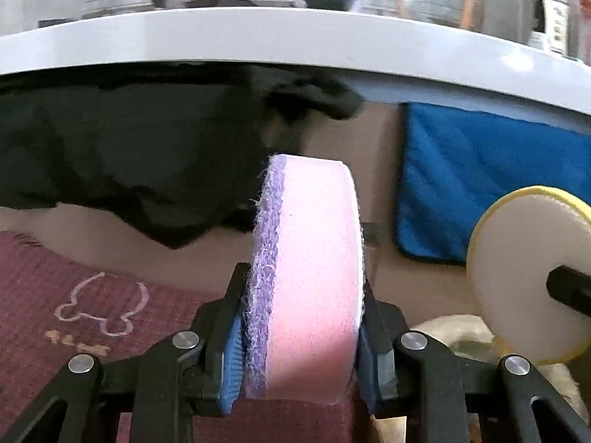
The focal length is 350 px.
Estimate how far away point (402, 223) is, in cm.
35.1
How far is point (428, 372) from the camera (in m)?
0.063
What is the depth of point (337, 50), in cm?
29.4
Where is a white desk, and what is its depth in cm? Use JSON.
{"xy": [206, 41], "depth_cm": 30.2}
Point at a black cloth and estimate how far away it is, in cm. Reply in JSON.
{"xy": [97, 150], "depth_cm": 32.6}
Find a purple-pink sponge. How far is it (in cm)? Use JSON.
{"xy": [306, 281], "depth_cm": 8.9}
